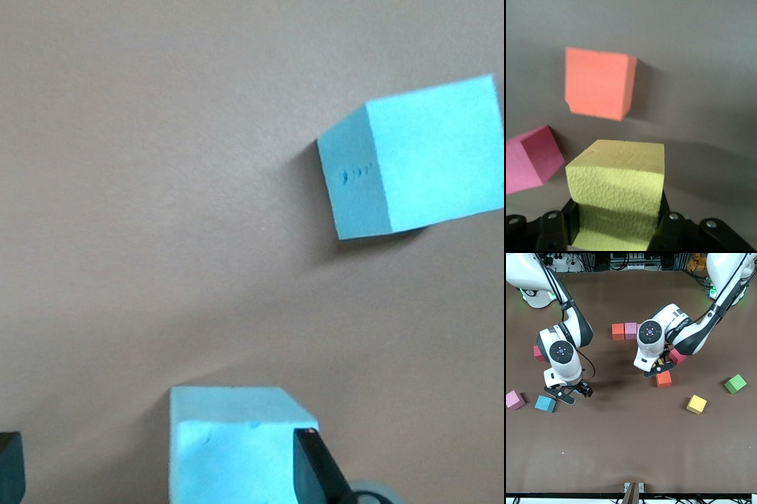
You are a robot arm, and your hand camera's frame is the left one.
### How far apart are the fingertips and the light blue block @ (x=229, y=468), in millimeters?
Roughly 51 millimeters

